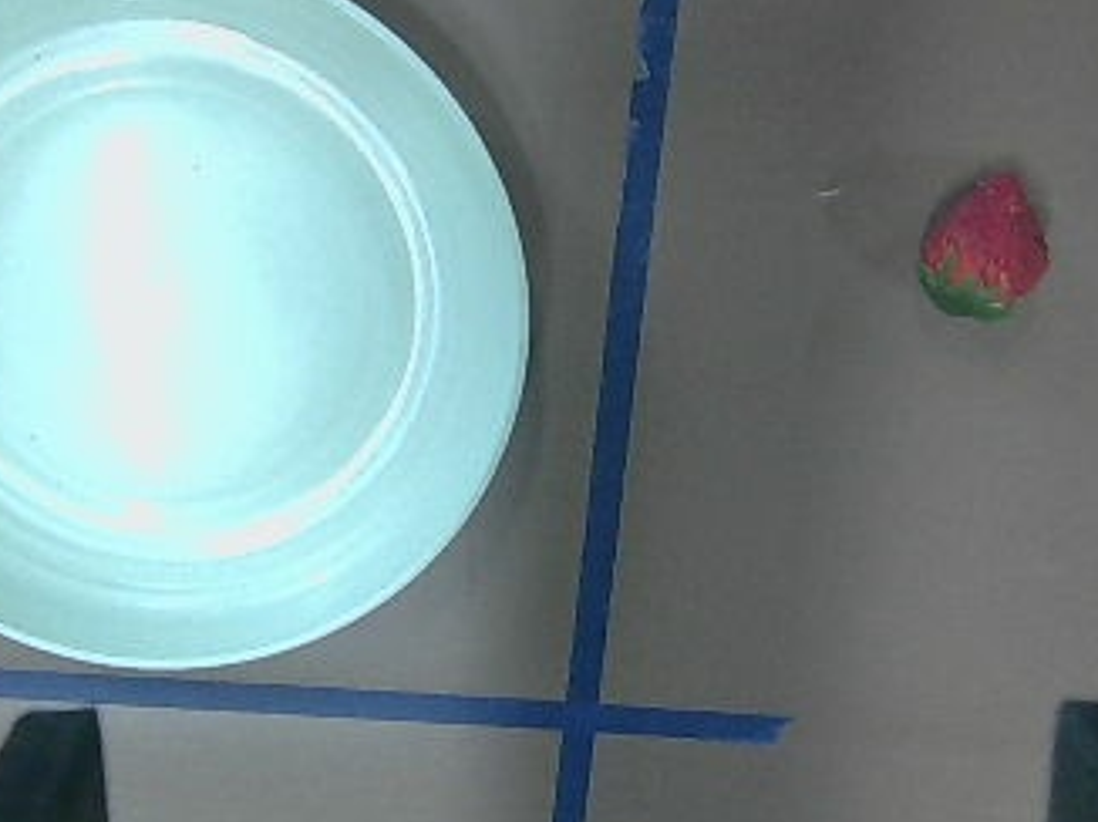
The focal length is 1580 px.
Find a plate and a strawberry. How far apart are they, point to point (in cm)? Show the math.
Plate: at (146, 257), depth ≈ 42.1 cm
Strawberry: at (985, 250), depth ≈ 40.3 cm
Offset across the image ≈ 21.8 cm
Depth offset = 42.1 − 40.3 = 1.8 cm
Straight-line distance = √(offset across the image² + depth offset²) = √(21.8² + 1.8²) = 21.9 cm
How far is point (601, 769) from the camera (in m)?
0.477
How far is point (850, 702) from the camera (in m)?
0.471
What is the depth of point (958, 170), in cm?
42.2
